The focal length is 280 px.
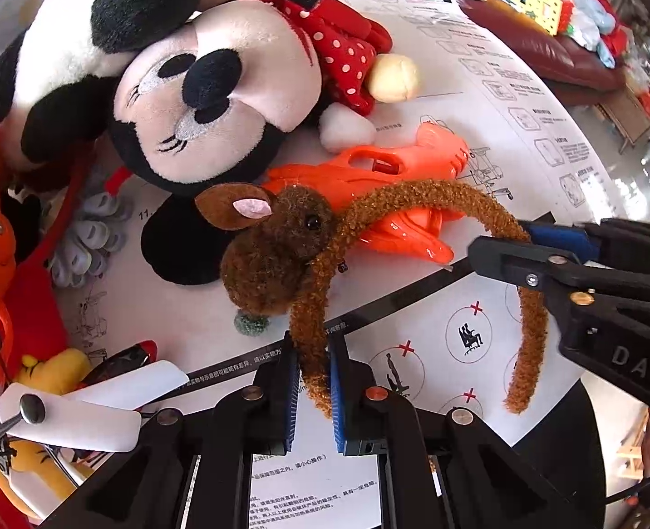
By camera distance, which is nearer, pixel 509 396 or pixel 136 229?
pixel 509 396

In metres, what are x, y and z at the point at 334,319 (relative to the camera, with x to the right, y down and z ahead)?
(0.005, 0.026, 0.130)

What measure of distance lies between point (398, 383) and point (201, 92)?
0.145 metres

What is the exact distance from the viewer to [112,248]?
13.0 centimetres

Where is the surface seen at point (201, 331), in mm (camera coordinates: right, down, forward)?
(-61, 33, 126)

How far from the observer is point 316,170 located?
13.1cm

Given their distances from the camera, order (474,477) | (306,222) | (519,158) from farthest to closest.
1. (519,158)
2. (306,222)
3. (474,477)

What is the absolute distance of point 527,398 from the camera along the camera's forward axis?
10.4 cm

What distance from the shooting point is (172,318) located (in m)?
0.127

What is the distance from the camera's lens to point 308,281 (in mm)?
105

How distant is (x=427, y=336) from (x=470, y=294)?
0.113 ft

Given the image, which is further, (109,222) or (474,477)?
(109,222)

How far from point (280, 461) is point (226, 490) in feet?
0.262

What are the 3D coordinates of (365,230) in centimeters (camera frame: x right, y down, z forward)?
(1.7, -1.4, 11.4)

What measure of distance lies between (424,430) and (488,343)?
85 mm

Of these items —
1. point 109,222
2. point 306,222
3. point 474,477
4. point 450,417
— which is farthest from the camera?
point 109,222

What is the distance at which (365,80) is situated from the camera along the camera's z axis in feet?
0.457

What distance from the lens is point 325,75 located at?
12.2 cm

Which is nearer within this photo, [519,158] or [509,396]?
[509,396]

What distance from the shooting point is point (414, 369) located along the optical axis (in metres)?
0.124

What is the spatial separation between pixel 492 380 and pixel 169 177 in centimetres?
18.5

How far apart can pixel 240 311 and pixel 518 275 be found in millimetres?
124

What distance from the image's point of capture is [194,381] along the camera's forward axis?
118mm
